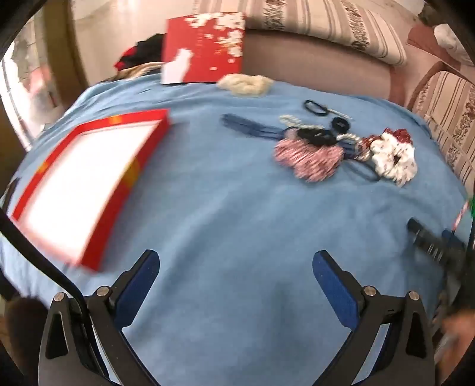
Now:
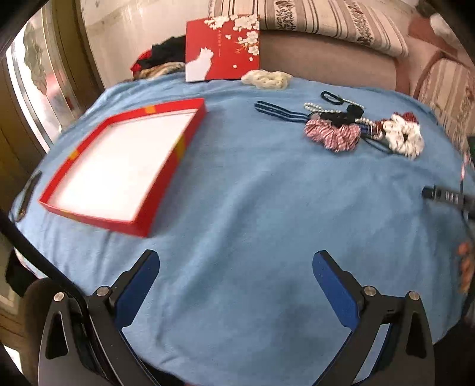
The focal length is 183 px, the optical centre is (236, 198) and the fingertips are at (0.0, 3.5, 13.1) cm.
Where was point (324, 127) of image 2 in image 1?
[297, 150]
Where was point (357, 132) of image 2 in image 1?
[339, 155]
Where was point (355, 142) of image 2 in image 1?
[334, 168]
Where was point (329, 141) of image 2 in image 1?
[300, 169]
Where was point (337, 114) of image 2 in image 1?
[317, 131]
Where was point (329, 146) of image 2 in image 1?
[299, 174]
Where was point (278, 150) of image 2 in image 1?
[241, 176]
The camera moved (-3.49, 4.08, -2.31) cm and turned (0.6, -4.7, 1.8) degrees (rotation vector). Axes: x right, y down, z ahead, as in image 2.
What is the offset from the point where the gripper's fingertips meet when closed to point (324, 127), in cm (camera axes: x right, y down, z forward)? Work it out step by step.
Match in image 1: (297, 150)
Lens distortion: too large to triangulate
Depth ≈ 22.1 cm
Right of the camera ≈ 12.3 cm
Down from the camera ≈ -9.9 cm
From the fingertips = (right, down, depth) − fingertips = (12.3, -9.9, 22.1) − (0.0, 3.5, 13.1) = (12.3, -13.4, 9.0) cm
Between the fingers? no
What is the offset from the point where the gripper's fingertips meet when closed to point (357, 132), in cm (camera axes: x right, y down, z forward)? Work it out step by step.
Match in image 1: (339, 155)
Lens distortion: too large to triangulate
Depth ≈ 21.4 cm
Right of the camera ≈ 18.0 cm
Down from the camera ≈ -9.8 cm
From the fingertips = (right, down, depth) − fingertips = (18.0, -9.8, 21.4) − (0.0, 3.5, 13.1) = (18.0, -13.3, 8.3) cm
Between the fingers? no
